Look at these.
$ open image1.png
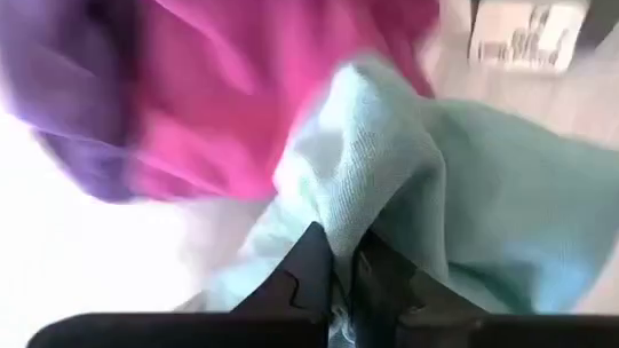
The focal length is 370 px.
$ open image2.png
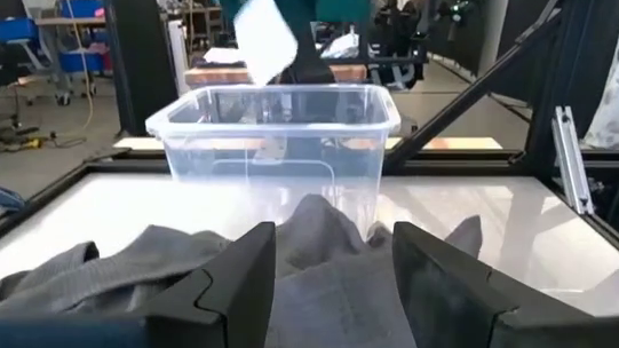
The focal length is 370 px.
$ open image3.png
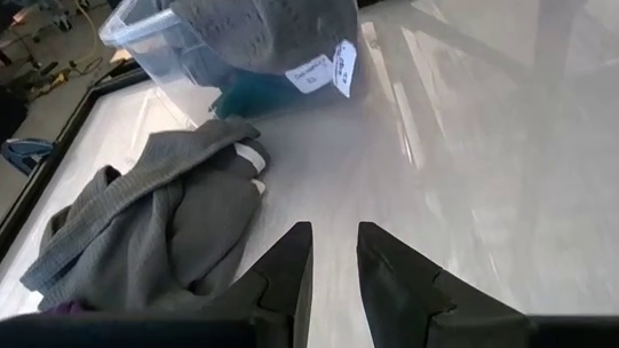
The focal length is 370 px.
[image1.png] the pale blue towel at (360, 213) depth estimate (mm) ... 92
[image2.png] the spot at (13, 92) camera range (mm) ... 4539
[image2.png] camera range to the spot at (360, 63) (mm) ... 1721
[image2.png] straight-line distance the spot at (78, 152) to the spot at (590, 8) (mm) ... 3584
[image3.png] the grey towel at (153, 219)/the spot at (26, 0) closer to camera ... grey towel at (153, 219)
